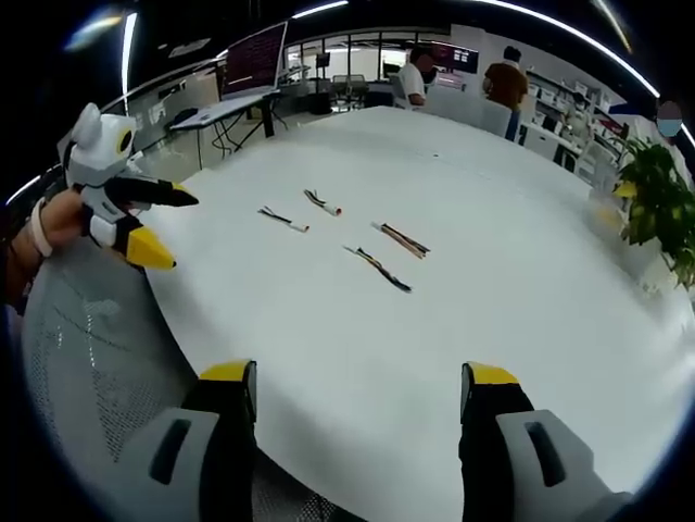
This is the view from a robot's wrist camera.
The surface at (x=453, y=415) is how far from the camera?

0.143 m

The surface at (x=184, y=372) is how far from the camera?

0.160 m

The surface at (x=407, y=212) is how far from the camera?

0.317 m

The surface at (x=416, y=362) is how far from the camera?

0.177 m

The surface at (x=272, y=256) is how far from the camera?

0.260 m

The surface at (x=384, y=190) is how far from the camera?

0.358 m

